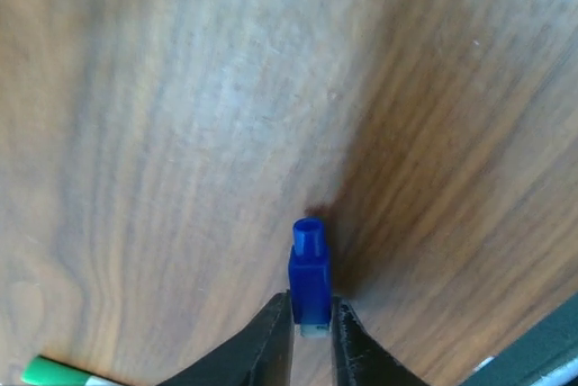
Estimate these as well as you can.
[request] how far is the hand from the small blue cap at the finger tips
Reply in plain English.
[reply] Right now, the small blue cap is 1.0 in from the gripper tips.
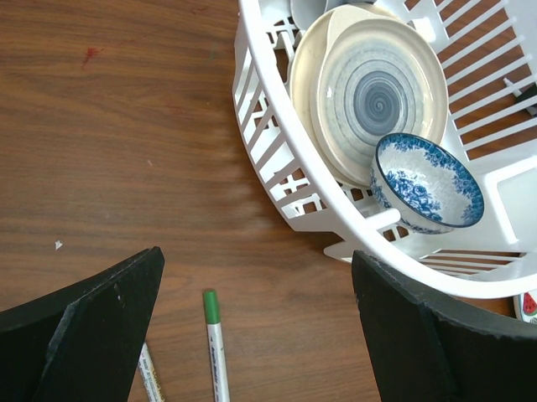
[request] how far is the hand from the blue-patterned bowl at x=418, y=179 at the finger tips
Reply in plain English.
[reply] Right now, the blue-patterned bowl is 11.2 in from the gripper tips.
